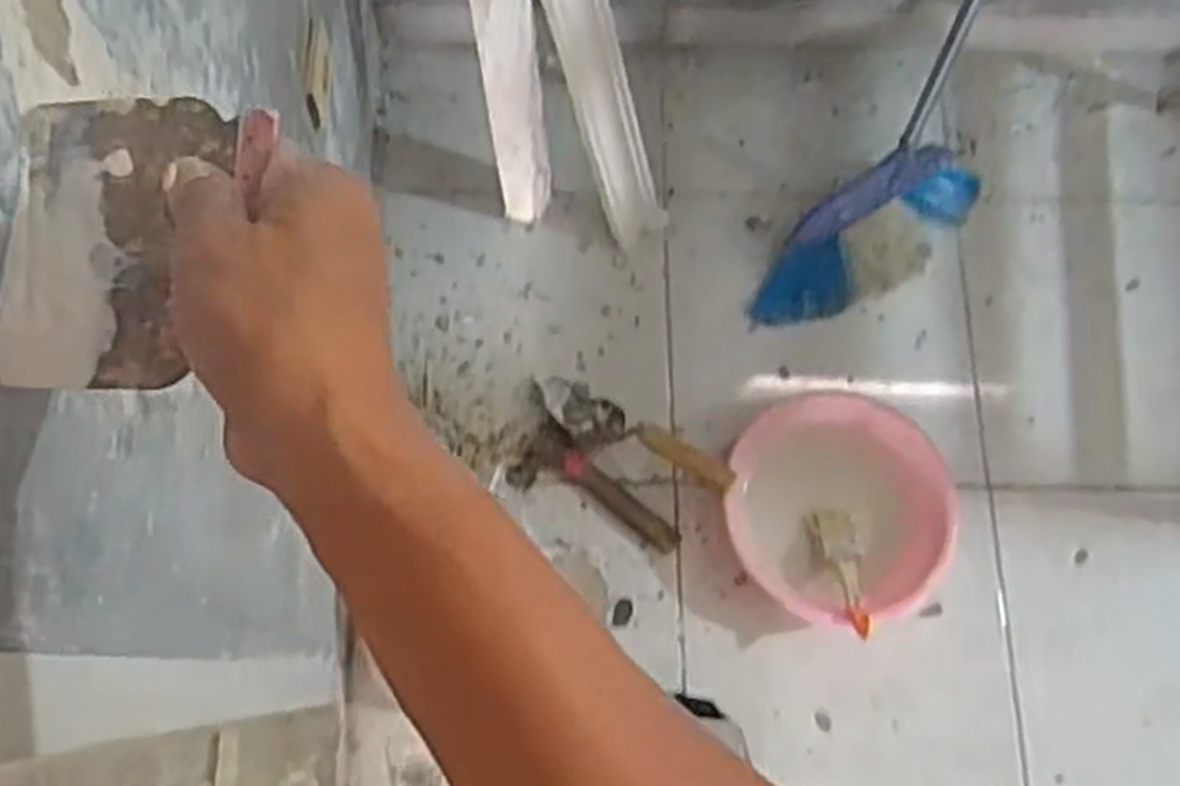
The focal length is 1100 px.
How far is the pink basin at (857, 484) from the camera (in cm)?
134.1
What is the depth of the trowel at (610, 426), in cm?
136.5
